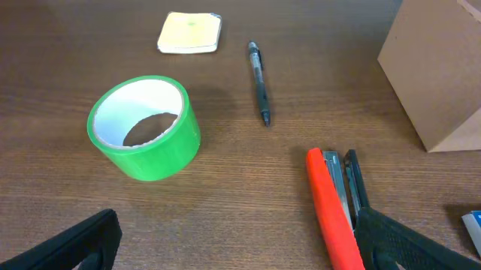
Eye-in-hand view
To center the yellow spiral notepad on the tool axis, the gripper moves 0.071 m left and 0.055 m up.
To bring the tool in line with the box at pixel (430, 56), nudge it right.
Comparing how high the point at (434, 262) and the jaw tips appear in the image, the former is lower.
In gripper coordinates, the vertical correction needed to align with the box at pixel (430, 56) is 0.042 m up.
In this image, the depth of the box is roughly 0.210 m.
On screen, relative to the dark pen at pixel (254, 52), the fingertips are lower.
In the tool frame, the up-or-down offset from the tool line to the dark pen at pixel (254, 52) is 0.030 m up.
